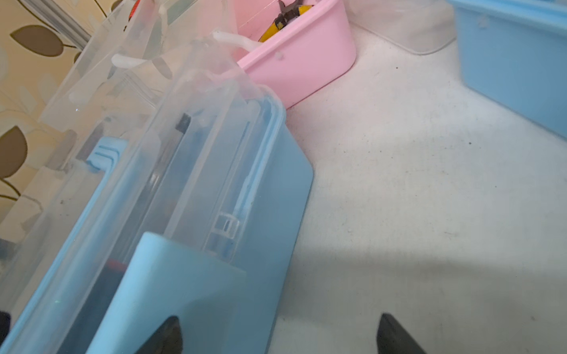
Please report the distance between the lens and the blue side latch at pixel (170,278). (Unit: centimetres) It's 9.2 cm away.
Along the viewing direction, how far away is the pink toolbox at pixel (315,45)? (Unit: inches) It's roughly 9.4 in from the lens.
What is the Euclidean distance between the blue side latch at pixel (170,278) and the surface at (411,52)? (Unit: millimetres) That's roughly 251 mm.
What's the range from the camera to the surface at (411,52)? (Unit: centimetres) Its depth is about 24.2 cm.
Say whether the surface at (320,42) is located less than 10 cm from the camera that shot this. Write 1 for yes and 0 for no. 0
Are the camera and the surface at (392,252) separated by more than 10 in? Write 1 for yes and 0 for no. 0
